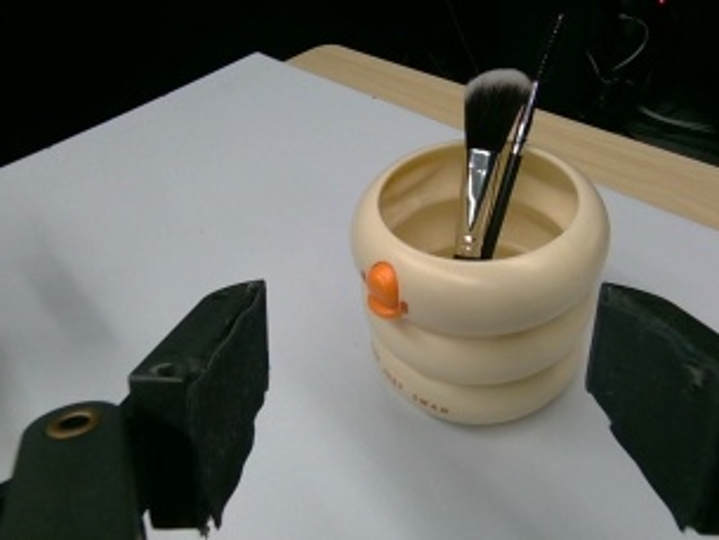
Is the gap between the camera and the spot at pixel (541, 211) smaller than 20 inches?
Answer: Yes
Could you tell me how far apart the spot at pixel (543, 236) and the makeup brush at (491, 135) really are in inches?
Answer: Approx. 2.4 inches
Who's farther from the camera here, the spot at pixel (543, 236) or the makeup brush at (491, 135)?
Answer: The spot at pixel (543, 236)
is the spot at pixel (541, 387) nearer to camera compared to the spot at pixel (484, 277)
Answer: No
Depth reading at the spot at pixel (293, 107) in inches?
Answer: Approx. 19.4 inches
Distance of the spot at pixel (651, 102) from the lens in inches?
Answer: Approx. 62.0 inches
